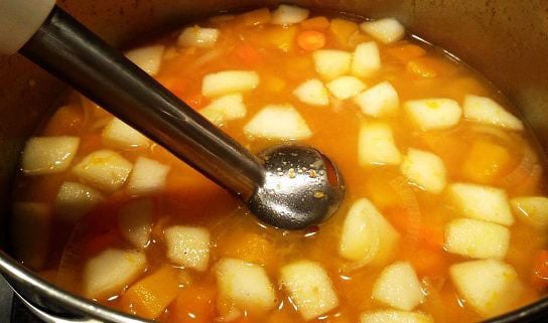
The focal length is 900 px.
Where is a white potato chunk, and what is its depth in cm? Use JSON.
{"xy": [487, 285], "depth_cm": 49.6}
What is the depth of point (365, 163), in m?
0.547
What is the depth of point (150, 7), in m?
0.630
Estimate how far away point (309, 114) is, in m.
0.576
